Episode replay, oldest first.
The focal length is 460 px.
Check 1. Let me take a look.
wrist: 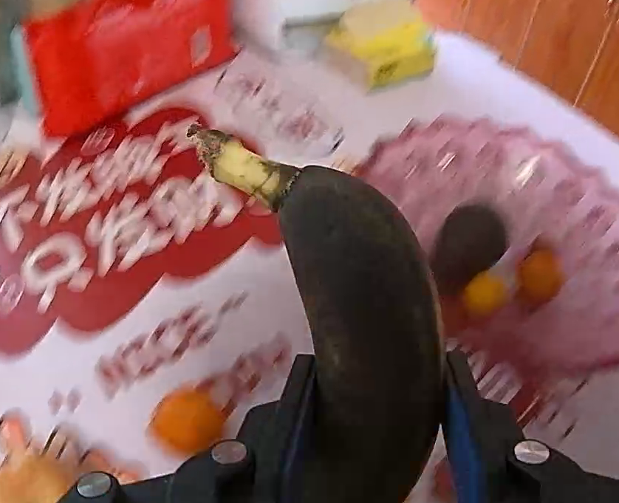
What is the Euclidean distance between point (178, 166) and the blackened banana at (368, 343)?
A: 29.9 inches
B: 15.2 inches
B
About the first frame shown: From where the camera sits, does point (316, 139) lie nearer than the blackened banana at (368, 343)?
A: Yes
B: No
B
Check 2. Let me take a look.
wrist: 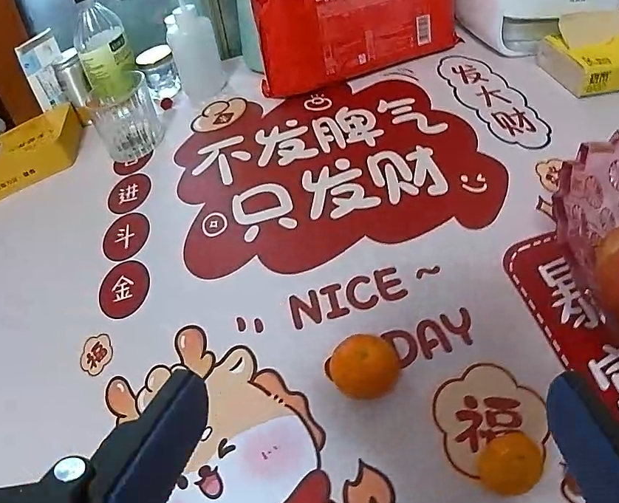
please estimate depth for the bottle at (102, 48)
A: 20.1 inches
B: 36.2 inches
A
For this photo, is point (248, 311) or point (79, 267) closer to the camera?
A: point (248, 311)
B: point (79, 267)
A
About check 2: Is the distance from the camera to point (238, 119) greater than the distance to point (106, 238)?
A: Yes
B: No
A
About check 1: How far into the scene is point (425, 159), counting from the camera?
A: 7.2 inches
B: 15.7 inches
B
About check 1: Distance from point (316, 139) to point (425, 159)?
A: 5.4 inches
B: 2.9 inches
A
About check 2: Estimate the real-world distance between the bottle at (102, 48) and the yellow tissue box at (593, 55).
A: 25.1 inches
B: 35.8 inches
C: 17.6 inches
A
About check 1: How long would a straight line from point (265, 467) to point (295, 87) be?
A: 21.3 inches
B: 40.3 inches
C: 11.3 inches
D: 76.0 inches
A
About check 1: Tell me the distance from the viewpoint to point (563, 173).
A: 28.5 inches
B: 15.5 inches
B
